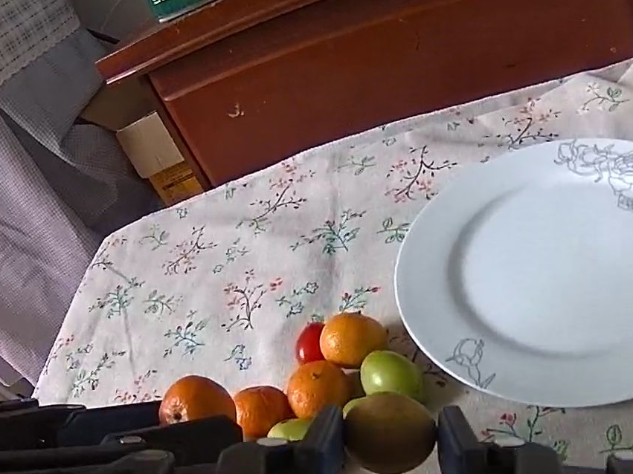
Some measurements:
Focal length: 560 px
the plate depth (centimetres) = 29.0
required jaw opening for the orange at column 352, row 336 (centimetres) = 3.5
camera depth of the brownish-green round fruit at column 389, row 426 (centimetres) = 13.6
